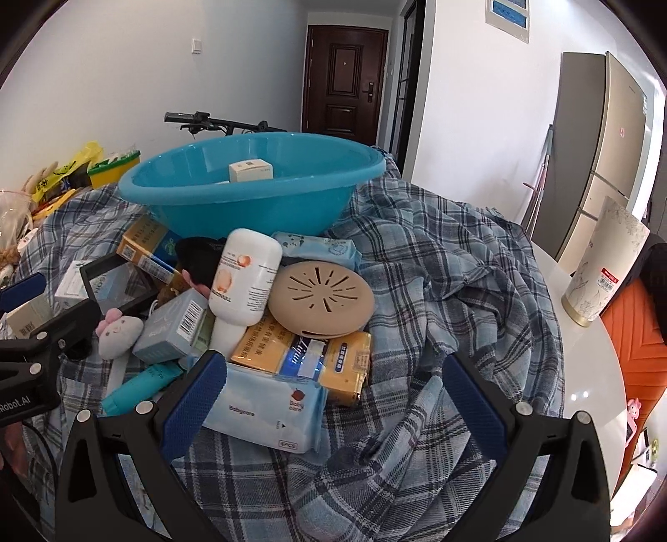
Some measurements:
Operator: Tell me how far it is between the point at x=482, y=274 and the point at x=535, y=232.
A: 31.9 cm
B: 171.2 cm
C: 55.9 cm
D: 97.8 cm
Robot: B
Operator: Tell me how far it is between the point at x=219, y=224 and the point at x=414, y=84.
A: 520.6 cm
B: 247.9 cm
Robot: B
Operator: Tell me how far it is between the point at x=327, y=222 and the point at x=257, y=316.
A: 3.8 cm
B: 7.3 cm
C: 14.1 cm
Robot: C
